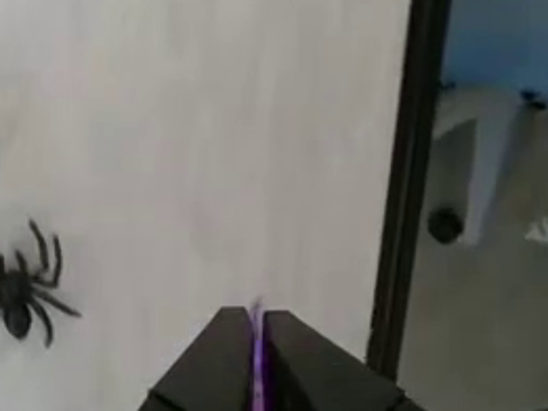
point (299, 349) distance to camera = 8.9cm
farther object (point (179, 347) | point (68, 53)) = point (179, 347)
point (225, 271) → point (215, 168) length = 3.0cm
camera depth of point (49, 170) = 15.2cm
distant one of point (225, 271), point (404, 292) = point (404, 292)
